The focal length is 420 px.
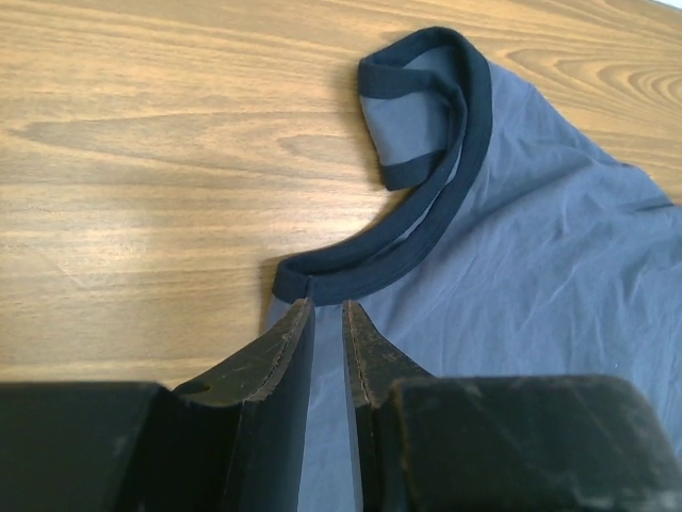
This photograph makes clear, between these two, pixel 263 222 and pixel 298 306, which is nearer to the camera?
pixel 298 306

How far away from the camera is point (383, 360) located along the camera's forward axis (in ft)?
0.291

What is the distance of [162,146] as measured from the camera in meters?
0.209

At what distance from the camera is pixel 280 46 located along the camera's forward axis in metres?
0.226

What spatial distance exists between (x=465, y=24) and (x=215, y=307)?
0.237m

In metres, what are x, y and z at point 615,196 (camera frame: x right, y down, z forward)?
(0.214, -0.051, 0.326)

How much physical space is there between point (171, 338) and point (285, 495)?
159 millimetres

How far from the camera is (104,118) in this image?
198 millimetres

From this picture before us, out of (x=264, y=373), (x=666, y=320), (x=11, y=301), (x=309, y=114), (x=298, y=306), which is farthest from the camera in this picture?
(x=666, y=320)

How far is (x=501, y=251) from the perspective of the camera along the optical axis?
0.934ft

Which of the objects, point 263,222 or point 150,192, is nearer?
point 150,192

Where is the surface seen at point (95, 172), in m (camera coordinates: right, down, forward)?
(-0.120, -0.043, 0.199)

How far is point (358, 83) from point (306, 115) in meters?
0.034

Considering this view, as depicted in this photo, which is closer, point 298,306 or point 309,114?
point 298,306

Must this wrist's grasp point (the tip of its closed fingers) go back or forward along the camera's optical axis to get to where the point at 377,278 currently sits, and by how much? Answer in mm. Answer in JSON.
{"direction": "forward", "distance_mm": 94}

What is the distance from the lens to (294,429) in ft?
0.317

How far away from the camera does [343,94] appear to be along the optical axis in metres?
0.243

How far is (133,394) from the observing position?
1.30 inches

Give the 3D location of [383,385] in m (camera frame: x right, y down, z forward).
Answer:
(0.007, 0.022, 0.073)

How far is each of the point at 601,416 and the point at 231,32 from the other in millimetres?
240

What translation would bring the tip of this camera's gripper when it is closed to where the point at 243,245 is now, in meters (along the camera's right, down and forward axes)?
(-0.049, -0.025, 0.079)

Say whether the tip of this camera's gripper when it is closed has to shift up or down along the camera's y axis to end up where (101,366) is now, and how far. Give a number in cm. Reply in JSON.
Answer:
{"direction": "down", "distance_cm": 3.6}

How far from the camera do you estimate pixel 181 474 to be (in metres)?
0.040

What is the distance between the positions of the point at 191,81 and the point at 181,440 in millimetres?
212

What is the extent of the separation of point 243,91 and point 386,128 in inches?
3.18

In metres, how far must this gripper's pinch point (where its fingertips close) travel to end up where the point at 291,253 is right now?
0.096

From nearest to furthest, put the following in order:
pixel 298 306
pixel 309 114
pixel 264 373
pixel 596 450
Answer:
pixel 596 450, pixel 264 373, pixel 298 306, pixel 309 114
